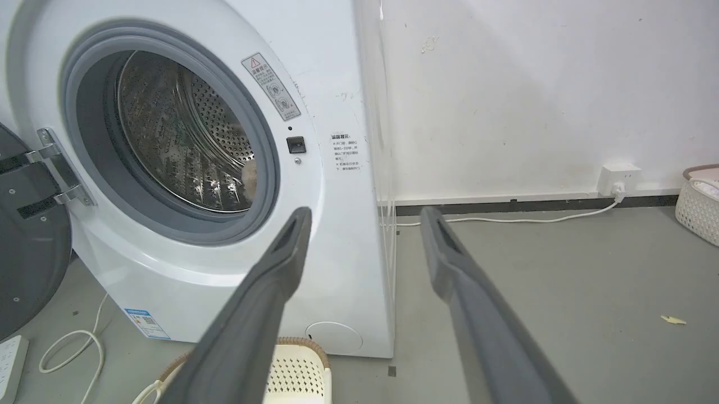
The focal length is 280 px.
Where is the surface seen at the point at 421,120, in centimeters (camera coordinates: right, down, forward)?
(19.2, -23.6, 82.7)

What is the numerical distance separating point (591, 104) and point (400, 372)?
855 millimetres

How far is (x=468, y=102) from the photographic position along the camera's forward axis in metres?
0.780

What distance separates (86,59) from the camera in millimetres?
338

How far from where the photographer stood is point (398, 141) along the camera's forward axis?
86.8cm

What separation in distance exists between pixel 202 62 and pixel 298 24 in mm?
133

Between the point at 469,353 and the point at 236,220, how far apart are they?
1.532 feet

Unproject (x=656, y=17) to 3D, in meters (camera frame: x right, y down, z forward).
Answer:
(0.731, -0.444, 0.618)

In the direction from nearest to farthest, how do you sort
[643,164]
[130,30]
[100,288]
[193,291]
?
[130,30], [193,291], [643,164], [100,288]

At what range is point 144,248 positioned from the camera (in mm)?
512

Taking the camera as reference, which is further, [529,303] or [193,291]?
[529,303]

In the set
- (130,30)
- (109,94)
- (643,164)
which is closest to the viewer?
(130,30)

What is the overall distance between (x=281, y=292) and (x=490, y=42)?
0.839 metres

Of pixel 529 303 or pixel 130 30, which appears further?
pixel 529 303

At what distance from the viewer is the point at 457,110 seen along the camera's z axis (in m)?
0.796

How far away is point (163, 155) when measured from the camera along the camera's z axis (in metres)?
0.576

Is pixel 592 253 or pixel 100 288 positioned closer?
pixel 592 253

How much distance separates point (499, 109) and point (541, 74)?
0.129 meters

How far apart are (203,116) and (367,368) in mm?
708

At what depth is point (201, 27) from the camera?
30.2cm

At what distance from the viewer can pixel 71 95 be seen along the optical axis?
36.9 cm

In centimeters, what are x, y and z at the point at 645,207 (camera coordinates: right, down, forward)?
(93.4, 2.9, 85.0)

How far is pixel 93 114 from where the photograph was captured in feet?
1.370
